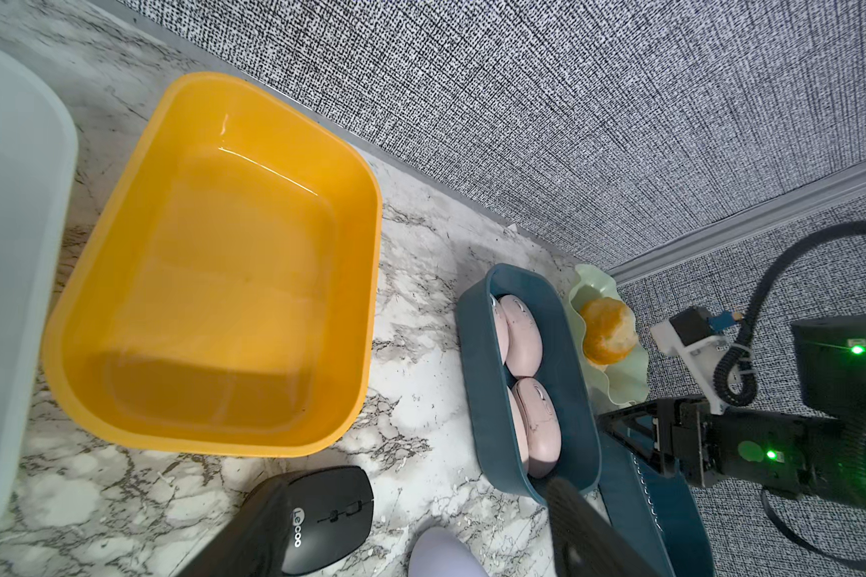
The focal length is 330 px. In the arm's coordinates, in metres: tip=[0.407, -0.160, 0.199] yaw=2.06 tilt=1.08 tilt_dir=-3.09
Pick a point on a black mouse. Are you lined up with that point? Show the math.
Black mouse: at (329, 493)
Going straight down, the gripper lands at: (243, 485)
Offset right in the picture ≈ 0.051 m
Offset up in the picture ≈ -0.004 m
Picture right, in the arm's axes = (cos(yaw), sin(yaw)) = (cos(2.06), sin(2.06)) = (-0.470, 0.883)
Picture up, in the arm's axes = (-sin(yaw), cos(yaw)) = (-0.883, -0.470)
Move = offset right × picture right + offset up × picture up = 0.051 × (-0.470, 0.883) + (-0.004) × (-0.883, -0.470) = (-0.020, 0.047) m
Goal = tip + move = (0.407, -0.160) + (-0.020, 0.047) = (0.387, -0.113) m
Length of the move = √((-0.020)² + 0.047²) = 0.051 m
Lined up (within 0.02 m)? 0.051 ≥ 0.02, so no
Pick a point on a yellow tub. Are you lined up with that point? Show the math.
Yellow tub: at (207, 344)
Going straight down, the gripper lands at: (243, 485)
Offset right in the picture ≈ -0.042 m
Offset up in the picture ≈ 0.083 m
Picture right, in the arm's axes = (cos(yaw), sin(yaw)) = (cos(2.06), sin(2.06)) = (-0.470, 0.883)
Picture up, in the arm's axes = (-sin(yaw), cos(yaw)) = (-0.883, -0.470)
Move = offset right × picture right + offset up × picture up = -0.042 × (-0.470, 0.883) + 0.083 × (-0.883, -0.470) = (-0.054, -0.076) m
Goal = tip + move = (0.407, -0.160) + (-0.054, -0.076) = (0.353, -0.236) m
Length of the move = √((-0.054)² + (-0.076)²) = 0.093 m
Lined up (within 0.02 m)? 0.093 ≥ 0.02, so no
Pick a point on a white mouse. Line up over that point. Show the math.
White mouse: at (523, 360)
Going straight down, the gripper lands at: (243, 485)
Offset right in the picture ≈ 0.266 m
Offset up in the picture ≈ 0.119 m
Picture right, in the arm's axes = (cos(yaw), sin(yaw)) = (cos(2.06), sin(2.06)) = (-0.470, 0.883)
Picture up, in the arm's axes = (-sin(yaw), cos(yaw)) = (-0.883, -0.470)
Move = offset right × picture right + offset up × picture up = 0.266 × (-0.470, 0.883) + 0.119 × (-0.883, -0.470) = (-0.230, 0.179) m
Goal = tip + move = (0.407, -0.160) + (-0.230, 0.179) = (0.177, 0.019) m
Length of the move = √((-0.230)² + 0.179²) = 0.291 m
Lined up before moving (within 0.02 m)? 0.291 ≥ 0.02, so no
